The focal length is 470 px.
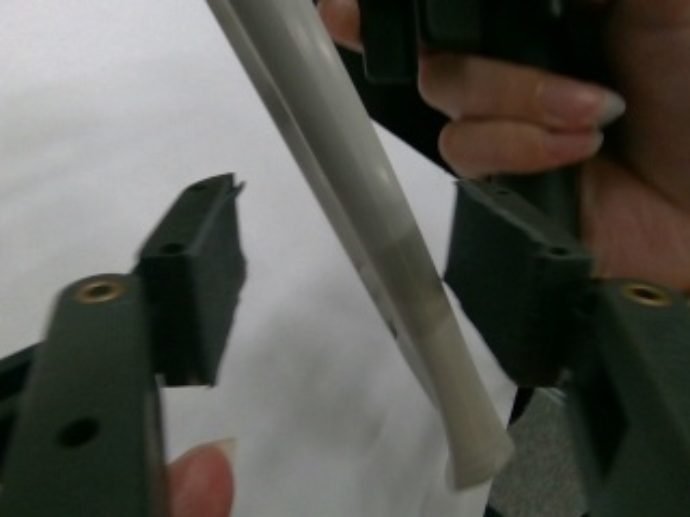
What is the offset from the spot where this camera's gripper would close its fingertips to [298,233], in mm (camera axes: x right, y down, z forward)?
(-31, -13, 216)

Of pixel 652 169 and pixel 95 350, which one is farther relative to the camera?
pixel 652 169

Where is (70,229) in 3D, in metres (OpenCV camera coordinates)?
(-0.147, -0.016, 0.241)

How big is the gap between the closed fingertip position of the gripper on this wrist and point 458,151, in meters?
0.09

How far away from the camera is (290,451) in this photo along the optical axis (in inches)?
8.67

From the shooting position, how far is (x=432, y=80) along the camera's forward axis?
168 millimetres

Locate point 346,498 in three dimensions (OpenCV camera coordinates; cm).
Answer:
(0.0, 11.2, 21.8)

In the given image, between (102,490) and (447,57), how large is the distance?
0.16 metres

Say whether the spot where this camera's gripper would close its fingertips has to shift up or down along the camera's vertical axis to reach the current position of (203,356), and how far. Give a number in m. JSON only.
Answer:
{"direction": "down", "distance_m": 0.023}

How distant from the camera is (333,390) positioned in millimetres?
253

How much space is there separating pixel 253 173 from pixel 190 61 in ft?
0.48

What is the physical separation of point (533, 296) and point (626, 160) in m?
0.11

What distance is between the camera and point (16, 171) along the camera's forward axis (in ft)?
0.81

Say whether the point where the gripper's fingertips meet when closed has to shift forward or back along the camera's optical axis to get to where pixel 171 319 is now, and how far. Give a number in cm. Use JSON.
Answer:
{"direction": "back", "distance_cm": 2.6}

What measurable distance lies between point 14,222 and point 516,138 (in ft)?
0.78

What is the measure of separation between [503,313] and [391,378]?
191 millimetres

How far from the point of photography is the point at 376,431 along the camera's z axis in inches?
9.80

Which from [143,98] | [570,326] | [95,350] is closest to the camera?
[95,350]

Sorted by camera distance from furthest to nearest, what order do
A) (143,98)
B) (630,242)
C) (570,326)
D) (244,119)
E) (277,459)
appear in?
(244,119), (143,98), (277,459), (630,242), (570,326)

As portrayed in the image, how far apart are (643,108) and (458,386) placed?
0.360ft

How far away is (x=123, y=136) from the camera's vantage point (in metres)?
0.30

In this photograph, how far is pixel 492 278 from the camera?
0.330ft

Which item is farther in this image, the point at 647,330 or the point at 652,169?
the point at 652,169

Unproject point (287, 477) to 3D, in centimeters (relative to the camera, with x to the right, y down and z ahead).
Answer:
(-2.6, 10.0, 21.2)

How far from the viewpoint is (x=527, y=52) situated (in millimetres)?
161

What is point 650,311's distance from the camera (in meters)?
0.08

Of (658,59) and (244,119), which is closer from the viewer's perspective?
(658,59)
